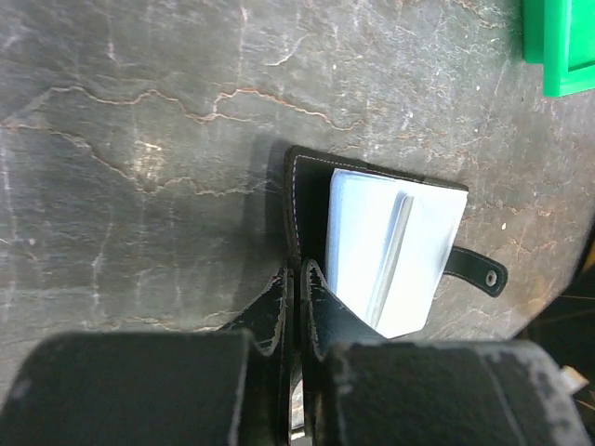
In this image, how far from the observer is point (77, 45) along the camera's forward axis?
94 millimetres

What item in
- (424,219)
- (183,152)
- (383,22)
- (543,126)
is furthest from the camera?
(543,126)

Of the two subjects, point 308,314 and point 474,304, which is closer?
point 308,314

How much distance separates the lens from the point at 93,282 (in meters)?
0.113

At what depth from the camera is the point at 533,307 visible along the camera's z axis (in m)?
0.436

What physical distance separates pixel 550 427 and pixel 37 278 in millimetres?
122

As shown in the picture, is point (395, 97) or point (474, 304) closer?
point (395, 97)

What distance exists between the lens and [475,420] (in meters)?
0.029

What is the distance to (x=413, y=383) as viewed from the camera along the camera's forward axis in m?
0.031

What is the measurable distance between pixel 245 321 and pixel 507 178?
0.267m

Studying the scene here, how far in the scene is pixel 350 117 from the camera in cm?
16.0

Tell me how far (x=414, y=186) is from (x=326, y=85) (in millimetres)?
73

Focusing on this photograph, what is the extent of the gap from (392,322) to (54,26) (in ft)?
0.659

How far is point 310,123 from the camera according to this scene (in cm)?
14.8

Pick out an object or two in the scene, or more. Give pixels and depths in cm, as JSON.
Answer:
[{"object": "card holder", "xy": [395, 242], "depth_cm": 19.0}]

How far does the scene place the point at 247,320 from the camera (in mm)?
87

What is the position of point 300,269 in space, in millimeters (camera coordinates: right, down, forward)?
(-1, 17, 136)

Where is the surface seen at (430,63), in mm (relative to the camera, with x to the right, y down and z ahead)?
(65, -81, 183)
